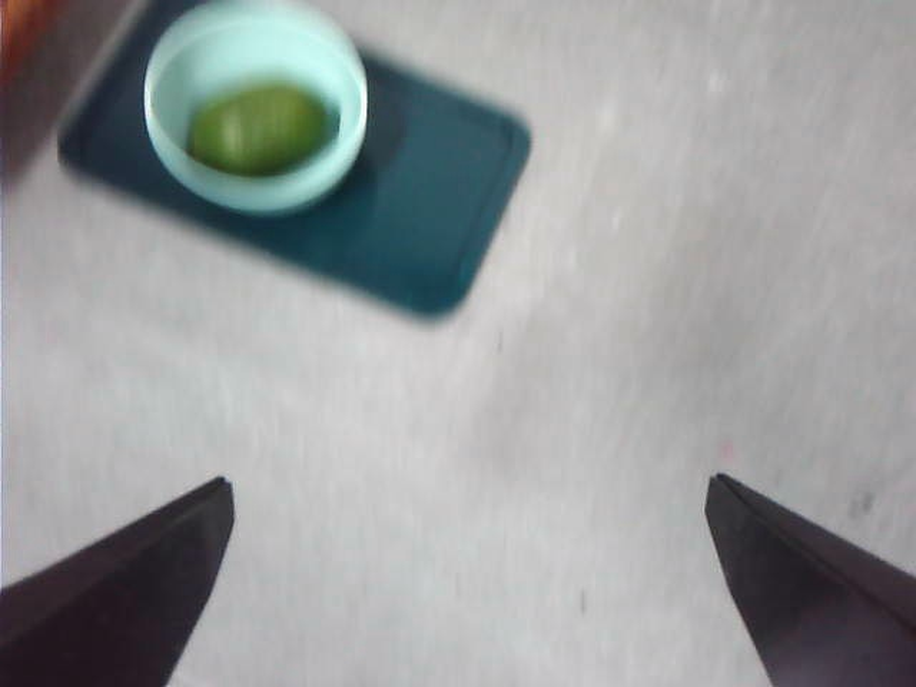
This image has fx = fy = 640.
**Suppose the robot wants the teal bowl near x=223, y=46 to leave its view as fast as possible. Should it rotate the camera left or right?
(A) left (B) right**
B

**Compared with panning right, does panning the camera left carry more or less chance of the teal bowl near x=223, y=46 blocking the middle of the view?
(A) more (B) less**
A

